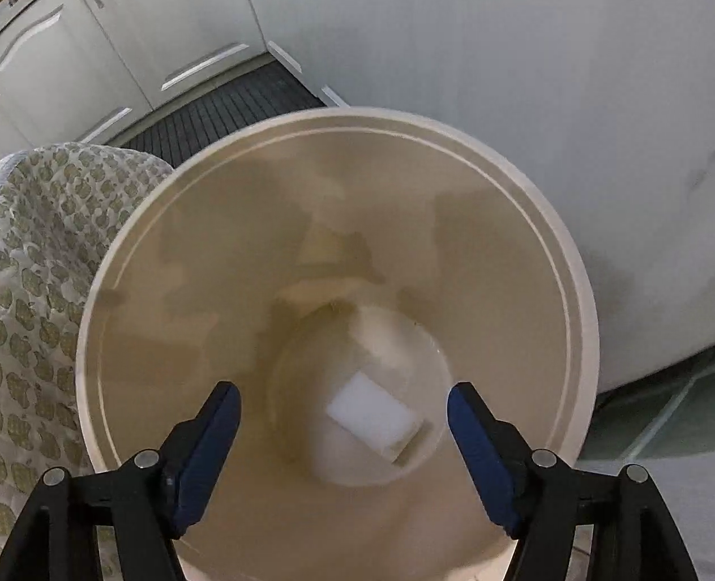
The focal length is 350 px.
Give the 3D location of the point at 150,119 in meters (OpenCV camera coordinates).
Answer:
(-0.743, -0.632, 1.002)

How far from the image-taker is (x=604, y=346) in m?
0.30

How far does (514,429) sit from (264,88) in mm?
1174

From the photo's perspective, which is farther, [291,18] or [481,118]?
[291,18]

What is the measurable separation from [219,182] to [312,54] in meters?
0.67

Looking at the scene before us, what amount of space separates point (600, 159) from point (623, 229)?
59mm

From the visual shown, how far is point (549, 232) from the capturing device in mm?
139

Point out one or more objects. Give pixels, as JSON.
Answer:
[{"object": "white block", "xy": [373, 421]}, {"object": "bin", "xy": [336, 191]}]

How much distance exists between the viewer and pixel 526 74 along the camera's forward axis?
0.23 meters

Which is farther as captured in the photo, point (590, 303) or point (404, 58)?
point (404, 58)

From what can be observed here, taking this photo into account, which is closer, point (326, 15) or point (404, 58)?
point (404, 58)

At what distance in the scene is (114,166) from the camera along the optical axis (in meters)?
0.30

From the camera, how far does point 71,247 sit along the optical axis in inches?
9.83

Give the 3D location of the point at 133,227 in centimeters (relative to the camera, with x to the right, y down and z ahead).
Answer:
(-13.8, -4.0, 18.3)

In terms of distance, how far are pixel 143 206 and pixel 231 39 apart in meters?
1.14

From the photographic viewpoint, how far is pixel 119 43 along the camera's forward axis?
70.0 cm

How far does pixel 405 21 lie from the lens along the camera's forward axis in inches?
12.77

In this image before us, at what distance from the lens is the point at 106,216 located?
301 millimetres
